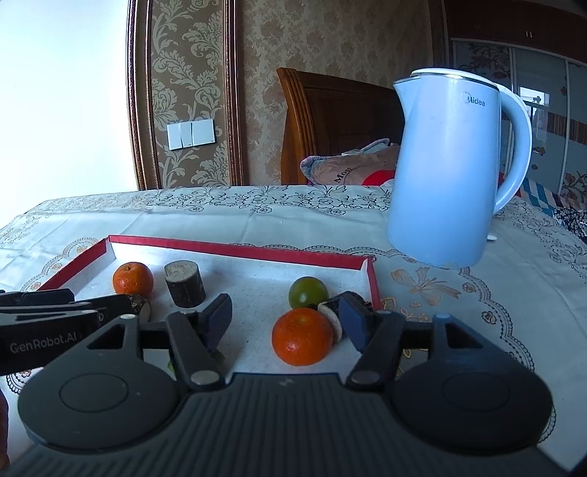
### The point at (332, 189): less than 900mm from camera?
Yes.

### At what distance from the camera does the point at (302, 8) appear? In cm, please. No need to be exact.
I'd say 101cm.

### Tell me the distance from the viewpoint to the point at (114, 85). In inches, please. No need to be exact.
About 26in from the camera.

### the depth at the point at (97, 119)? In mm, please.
It's roughly 674mm from the lens.

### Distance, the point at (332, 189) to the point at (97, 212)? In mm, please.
Approximately 496mm.

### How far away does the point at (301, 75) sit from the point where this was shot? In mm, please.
Estimated at 1093mm.

